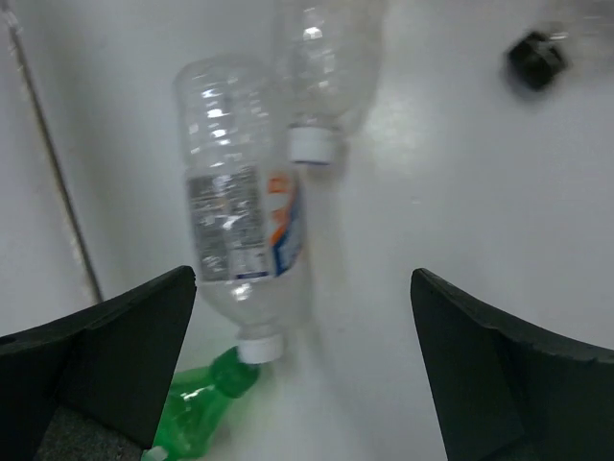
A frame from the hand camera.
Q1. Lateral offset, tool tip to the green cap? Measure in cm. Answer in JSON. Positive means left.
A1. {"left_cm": 5.0}

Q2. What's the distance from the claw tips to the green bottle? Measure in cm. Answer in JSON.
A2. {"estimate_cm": 16.9}

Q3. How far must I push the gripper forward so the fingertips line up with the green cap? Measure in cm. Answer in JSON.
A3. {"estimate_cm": 0.6}

